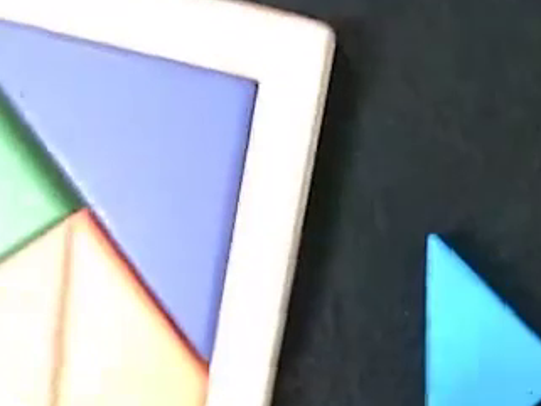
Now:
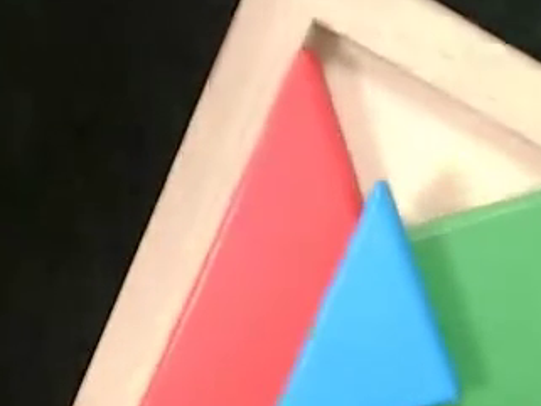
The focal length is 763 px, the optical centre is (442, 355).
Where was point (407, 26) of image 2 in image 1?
out of view
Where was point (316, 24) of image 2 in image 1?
out of view
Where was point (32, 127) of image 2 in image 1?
out of view
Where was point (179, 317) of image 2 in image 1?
out of view
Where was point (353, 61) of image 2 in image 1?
out of view
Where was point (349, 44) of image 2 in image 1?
out of view
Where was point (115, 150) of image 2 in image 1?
out of view
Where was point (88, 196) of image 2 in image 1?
out of view
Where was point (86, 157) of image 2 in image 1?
out of view
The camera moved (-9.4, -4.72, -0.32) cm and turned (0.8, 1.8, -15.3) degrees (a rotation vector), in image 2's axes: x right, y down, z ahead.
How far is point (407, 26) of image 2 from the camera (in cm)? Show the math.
Match in image 1: out of view, so can't triangulate
Depth by eye ~ 11.8 cm
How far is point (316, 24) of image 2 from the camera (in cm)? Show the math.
Match in image 1: out of view, so can't triangulate
Depth by eye ~ 11.9 cm
